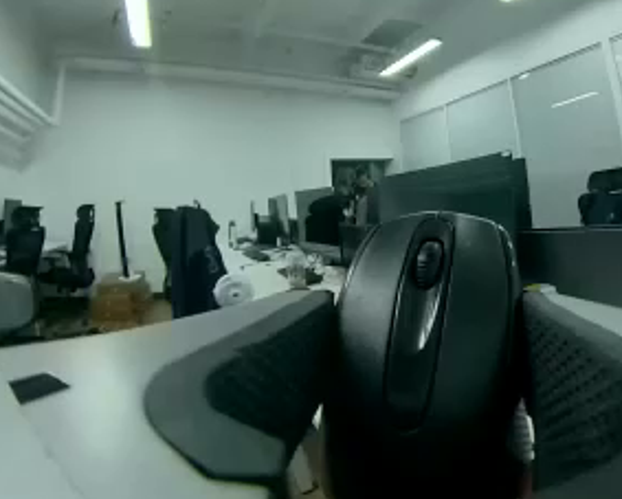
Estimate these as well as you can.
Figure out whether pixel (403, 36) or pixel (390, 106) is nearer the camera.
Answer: pixel (403, 36)
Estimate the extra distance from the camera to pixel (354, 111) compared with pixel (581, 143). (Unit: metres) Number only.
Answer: 3.22
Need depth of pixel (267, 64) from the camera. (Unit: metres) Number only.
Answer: 5.15
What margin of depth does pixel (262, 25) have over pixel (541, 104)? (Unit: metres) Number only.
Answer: 1.10
